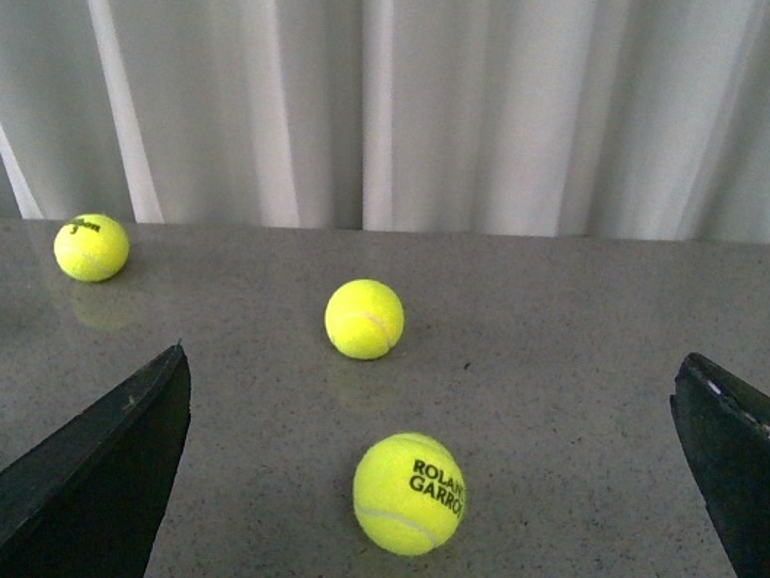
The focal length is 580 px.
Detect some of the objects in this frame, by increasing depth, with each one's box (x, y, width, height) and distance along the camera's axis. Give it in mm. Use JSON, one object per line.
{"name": "yellow tennis ball", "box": [354, 432, 113, 124], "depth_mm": 325}
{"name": "yellow tennis ball", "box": [325, 280, 80, 80], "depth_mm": 467}
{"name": "yellow tennis ball", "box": [54, 214, 76, 68], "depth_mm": 563}

